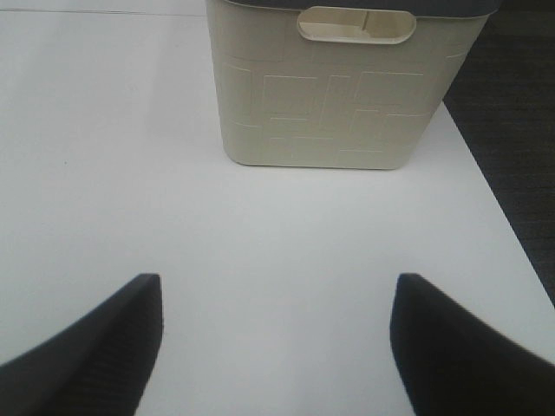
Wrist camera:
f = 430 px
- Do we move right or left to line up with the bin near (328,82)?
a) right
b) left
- a
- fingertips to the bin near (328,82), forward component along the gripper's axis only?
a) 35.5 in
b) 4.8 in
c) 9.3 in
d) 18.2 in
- c
